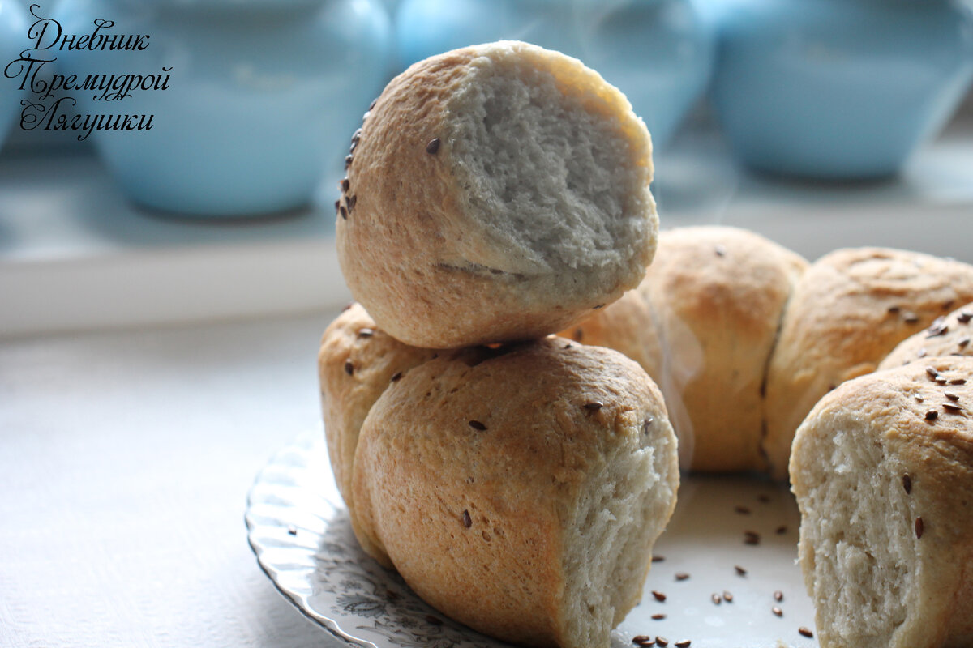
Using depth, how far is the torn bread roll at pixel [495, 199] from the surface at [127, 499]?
17.6cm

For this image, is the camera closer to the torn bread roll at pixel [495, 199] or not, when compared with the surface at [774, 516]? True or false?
true

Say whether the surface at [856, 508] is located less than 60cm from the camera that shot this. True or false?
true

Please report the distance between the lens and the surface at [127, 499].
43.3cm

